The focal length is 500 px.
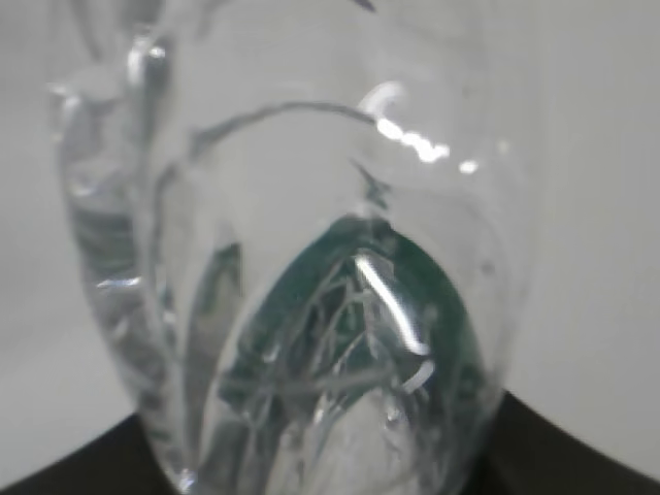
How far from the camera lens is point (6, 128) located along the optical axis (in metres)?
0.224

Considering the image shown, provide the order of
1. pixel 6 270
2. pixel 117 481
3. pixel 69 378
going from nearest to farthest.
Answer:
pixel 117 481 → pixel 6 270 → pixel 69 378

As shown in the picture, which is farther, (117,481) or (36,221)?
(36,221)

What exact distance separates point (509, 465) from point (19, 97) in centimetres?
24.6

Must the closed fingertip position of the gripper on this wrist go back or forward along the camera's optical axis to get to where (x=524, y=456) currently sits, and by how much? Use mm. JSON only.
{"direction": "back", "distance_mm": 55}

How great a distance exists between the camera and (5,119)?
223mm

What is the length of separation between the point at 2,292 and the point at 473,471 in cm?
23.4

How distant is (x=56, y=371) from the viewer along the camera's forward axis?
26.4 centimetres

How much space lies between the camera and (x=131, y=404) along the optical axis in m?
0.318

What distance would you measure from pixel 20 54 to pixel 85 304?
130 millimetres

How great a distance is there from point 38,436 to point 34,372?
34 millimetres

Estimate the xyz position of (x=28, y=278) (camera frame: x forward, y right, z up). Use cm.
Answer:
(24.2, -14.4, -2.4)

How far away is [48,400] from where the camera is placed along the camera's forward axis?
261 millimetres

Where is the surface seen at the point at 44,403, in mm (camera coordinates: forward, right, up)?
(259, -146, -89)

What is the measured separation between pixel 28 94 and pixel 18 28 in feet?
0.092

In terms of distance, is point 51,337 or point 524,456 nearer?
point 524,456

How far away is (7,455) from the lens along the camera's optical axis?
0.790ft

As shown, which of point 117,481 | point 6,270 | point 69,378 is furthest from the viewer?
point 69,378

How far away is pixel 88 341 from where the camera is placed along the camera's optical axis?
0.924ft

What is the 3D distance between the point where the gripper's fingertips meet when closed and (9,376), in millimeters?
195

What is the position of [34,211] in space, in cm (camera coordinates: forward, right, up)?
(24.2, -14.1, 0.8)

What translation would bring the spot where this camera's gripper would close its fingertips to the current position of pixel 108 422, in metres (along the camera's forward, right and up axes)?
(0.183, -0.132, -0.090)

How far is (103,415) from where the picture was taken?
0.983 ft

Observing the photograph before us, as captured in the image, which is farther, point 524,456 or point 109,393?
point 109,393

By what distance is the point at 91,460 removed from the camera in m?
0.065

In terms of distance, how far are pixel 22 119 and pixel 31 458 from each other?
166mm

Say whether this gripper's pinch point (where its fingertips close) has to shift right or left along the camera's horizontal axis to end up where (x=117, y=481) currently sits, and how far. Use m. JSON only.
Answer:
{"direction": "left", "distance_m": 0.024}
